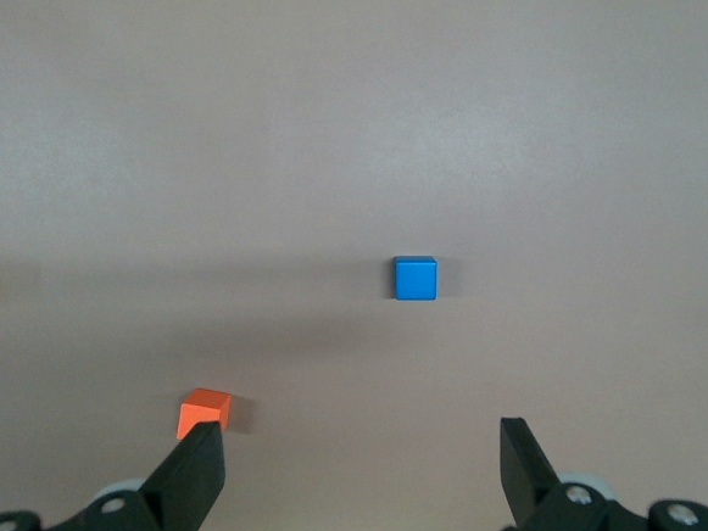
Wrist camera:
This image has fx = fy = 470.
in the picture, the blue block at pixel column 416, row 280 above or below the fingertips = above
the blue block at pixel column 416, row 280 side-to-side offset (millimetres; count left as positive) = -43
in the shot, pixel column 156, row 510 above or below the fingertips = below
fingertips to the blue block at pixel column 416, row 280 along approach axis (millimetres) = 415
